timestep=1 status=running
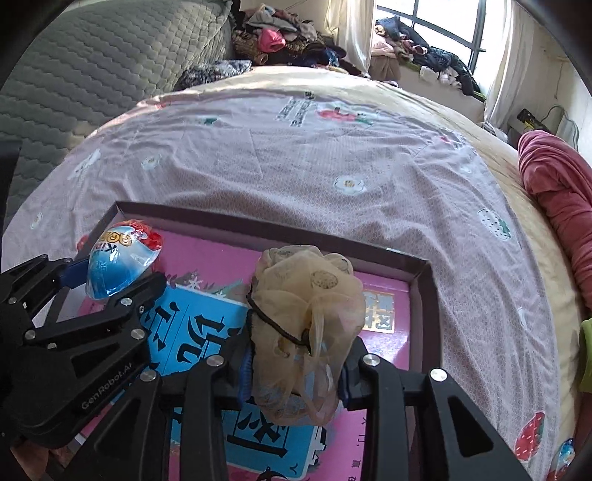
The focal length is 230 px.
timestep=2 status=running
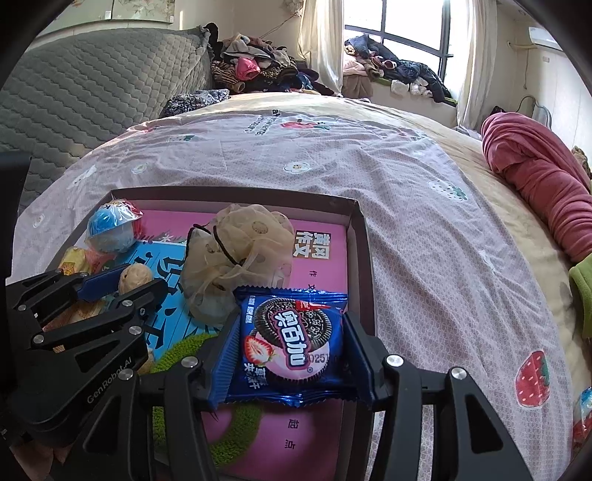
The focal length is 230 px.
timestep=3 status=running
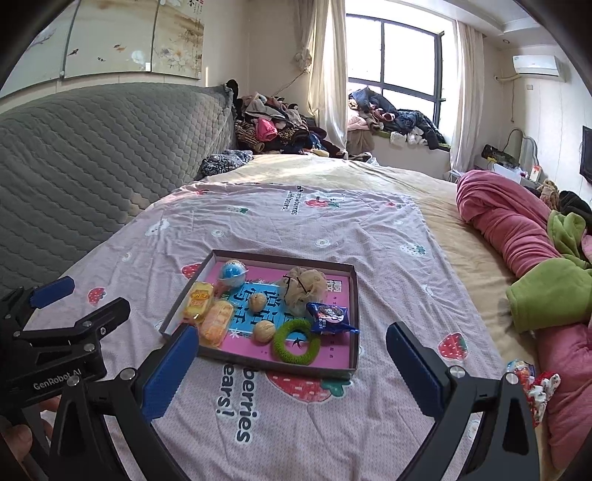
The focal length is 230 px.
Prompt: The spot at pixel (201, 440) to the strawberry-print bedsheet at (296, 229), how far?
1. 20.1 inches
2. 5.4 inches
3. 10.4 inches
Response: 1. 20.1 inches

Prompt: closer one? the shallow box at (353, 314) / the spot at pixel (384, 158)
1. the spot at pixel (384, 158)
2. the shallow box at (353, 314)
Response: 2. the shallow box at (353, 314)

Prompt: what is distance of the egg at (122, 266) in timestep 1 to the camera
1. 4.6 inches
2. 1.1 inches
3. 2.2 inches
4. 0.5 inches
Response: 1. 4.6 inches

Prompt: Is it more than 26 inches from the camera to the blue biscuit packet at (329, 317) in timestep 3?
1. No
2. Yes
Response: 1. No

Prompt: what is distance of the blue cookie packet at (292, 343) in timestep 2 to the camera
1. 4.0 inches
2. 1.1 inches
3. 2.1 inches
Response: 1. 4.0 inches

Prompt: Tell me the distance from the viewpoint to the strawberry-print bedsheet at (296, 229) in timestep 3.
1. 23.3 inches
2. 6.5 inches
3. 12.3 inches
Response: 1. 23.3 inches

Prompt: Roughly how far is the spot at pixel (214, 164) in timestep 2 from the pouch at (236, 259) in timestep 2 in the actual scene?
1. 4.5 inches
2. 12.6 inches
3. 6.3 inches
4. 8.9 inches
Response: 4. 8.9 inches

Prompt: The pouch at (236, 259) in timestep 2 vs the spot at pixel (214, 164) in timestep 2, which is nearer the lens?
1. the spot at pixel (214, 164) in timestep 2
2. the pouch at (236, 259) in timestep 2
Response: 2. the pouch at (236, 259) in timestep 2

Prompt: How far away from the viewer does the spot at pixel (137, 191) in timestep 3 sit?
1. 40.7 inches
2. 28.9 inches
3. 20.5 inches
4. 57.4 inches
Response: 2. 28.9 inches

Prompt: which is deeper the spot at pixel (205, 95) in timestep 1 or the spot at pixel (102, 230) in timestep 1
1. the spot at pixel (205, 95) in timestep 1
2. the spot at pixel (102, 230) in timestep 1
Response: 1. the spot at pixel (205, 95) in timestep 1

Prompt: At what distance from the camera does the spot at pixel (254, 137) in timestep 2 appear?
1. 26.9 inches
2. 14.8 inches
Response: 2. 14.8 inches

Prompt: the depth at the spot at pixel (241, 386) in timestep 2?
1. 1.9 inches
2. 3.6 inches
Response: 2. 3.6 inches

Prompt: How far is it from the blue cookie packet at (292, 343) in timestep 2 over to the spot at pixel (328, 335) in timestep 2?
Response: 0.7 inches

